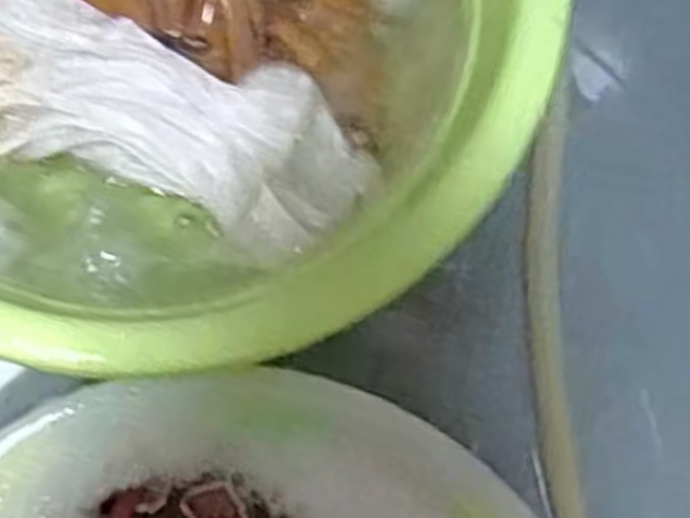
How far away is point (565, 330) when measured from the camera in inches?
25.34

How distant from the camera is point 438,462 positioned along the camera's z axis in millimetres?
513

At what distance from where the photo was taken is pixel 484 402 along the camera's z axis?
64.1 centimetres

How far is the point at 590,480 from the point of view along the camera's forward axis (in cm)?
63.9

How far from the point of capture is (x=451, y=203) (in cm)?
48.0

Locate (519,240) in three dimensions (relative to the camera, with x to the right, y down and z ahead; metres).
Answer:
(0.098, -0.013, 0.644)

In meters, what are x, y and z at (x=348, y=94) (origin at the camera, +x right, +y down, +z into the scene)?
(-0.001, -0.087, 0.543)

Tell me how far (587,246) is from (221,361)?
28.8 centimetres

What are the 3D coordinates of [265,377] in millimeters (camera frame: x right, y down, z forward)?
(-40, 55, 494)

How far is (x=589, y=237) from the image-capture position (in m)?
0.663

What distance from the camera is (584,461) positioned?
63.9 centimetres

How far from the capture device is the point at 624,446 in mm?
648

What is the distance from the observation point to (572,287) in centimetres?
65.4
